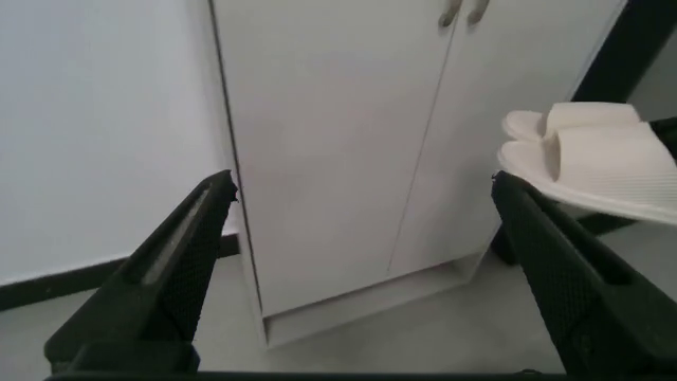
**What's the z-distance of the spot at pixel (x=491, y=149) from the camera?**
587 mm.

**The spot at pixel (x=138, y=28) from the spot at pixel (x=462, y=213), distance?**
652 mm.

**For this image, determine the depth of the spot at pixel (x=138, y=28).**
527 mm.

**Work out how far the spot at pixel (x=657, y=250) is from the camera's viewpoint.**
1016 mm.

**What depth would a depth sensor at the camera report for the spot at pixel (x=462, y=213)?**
688 mm.

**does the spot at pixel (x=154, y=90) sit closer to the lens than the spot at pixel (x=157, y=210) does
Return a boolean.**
True

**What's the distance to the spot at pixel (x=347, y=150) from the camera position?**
465 mm.

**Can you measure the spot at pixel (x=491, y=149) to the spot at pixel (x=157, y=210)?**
676 mm.

